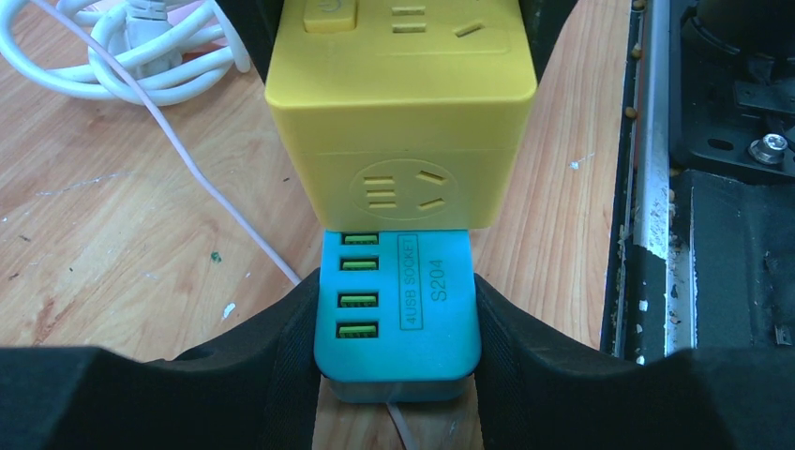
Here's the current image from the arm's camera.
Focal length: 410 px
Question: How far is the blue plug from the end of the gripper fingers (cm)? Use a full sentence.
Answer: Measured from the fingertips, the blue plug is 3.5 cm away.

